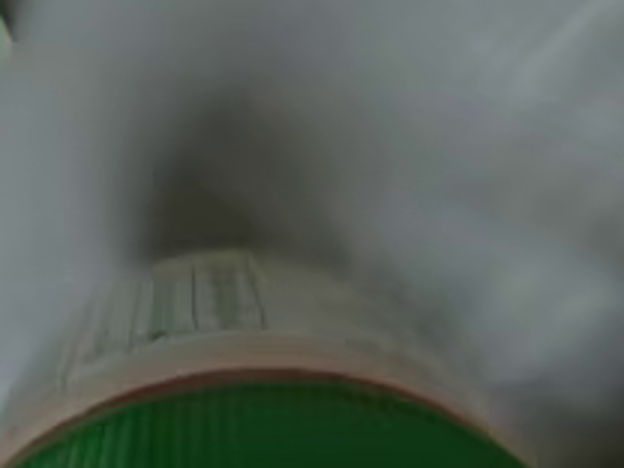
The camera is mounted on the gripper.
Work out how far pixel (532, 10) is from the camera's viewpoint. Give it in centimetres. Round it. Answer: 17 cm
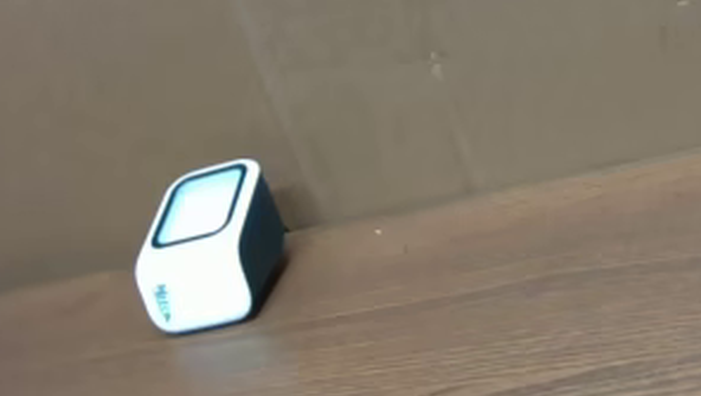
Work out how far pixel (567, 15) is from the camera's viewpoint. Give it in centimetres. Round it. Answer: 56 cm
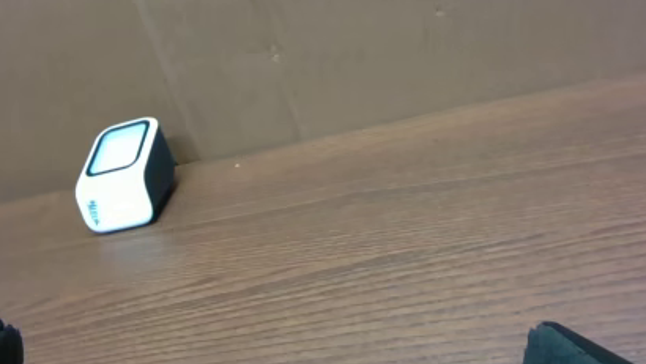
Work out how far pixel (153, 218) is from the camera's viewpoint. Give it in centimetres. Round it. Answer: 57 cm
